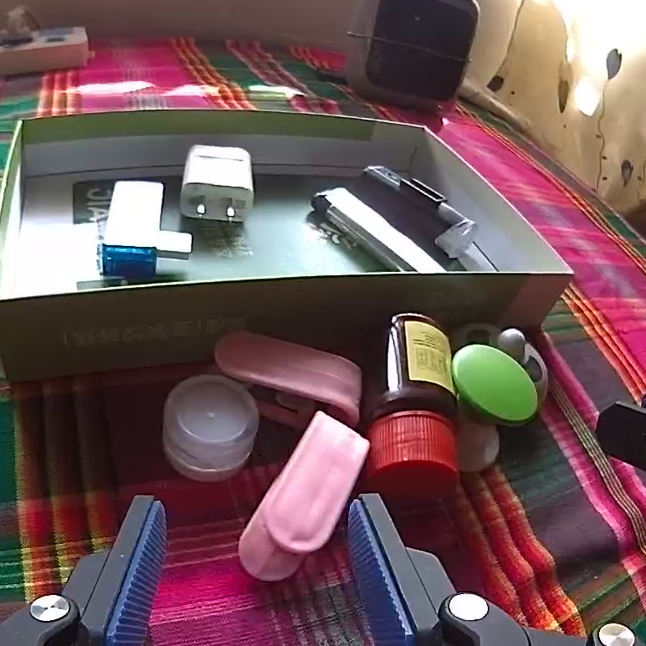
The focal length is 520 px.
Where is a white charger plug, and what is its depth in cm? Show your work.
Pixel: (219, 178)
Opposite edges: (182, 181), (252, 186)
Span in the image = √((252 − 182)² + (186 − 181)²) = 70 px
True span ≈ 3.2 cm
Depth = focal length × true span / span in the image = 520 × 3.2 / 70 = 23.8 cm
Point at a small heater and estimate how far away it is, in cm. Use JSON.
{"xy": [414, 28], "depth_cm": 37.0}
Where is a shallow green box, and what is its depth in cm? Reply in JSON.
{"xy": [214, 295], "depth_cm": 15.6}
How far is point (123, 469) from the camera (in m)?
0.149
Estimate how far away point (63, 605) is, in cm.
7.5
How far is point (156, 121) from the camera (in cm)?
24.5
